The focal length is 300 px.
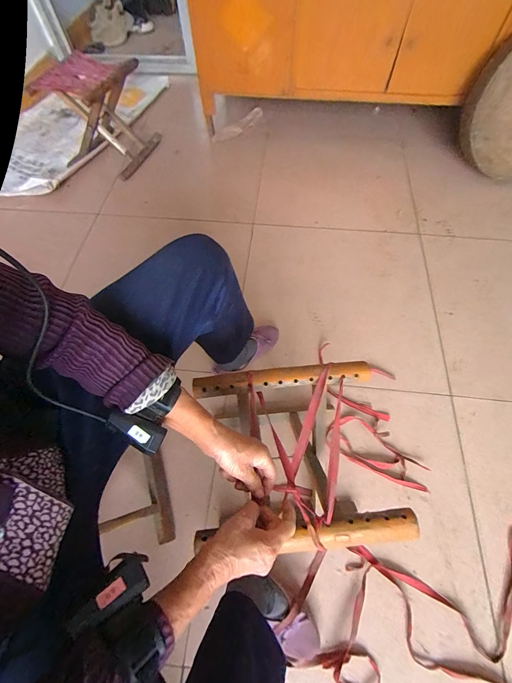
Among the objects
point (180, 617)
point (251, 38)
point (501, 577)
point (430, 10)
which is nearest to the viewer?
point (180, 617)

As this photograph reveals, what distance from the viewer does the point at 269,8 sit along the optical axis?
3.145ft

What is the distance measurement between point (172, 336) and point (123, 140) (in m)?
1.277

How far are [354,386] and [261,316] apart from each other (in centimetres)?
33.5

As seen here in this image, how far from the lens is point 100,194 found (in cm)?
120.6

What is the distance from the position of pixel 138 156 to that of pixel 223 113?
2.065 feet

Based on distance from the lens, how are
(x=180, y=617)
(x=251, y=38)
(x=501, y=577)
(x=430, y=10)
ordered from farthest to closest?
1. (x=251, y=38)
2. (x=430, y=10)
3. (x=501, y=577)
4. (x=180, y=617)

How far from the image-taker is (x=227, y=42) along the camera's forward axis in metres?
1.006

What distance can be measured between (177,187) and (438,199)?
104.7 centimetres

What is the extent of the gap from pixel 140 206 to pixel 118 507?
40.58 inches

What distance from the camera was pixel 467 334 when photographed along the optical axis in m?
0.887

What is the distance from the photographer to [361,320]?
35.81 inches

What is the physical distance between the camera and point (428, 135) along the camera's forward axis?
1.284 meters

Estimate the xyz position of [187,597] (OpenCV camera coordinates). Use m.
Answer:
(-0.067, 0.251, 0.294)

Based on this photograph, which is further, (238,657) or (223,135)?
(223,135)

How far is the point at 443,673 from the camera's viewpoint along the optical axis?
55.9 centimetres

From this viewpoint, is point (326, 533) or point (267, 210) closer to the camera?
point (326, 533)

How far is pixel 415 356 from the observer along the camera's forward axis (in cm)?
85.4

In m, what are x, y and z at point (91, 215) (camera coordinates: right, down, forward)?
(-0.629, -0.481, 1.148)

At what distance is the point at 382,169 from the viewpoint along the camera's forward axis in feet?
4.019

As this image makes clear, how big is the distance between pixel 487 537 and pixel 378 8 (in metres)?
1.515

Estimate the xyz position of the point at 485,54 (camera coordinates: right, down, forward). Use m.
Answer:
(0.775, -0.969, 1.014)

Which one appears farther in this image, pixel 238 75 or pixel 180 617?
pixel 238 75
